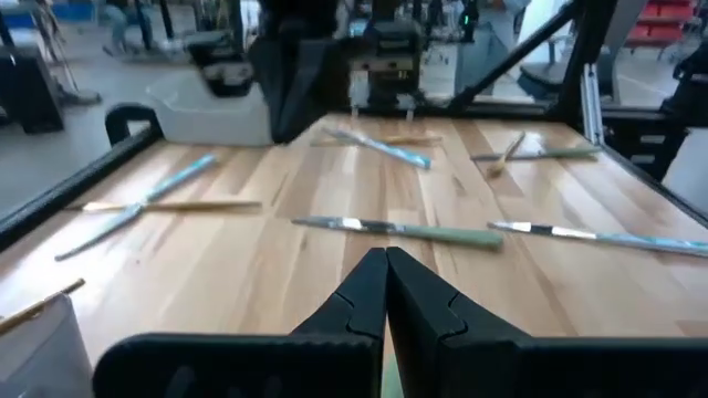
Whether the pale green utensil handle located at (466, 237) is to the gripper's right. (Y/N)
Y
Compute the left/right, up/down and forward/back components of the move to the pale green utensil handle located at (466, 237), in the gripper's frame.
9.9 cm right / 10.0 cm down / 23.0 cm forward
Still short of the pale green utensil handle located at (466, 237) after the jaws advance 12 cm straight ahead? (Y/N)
Y
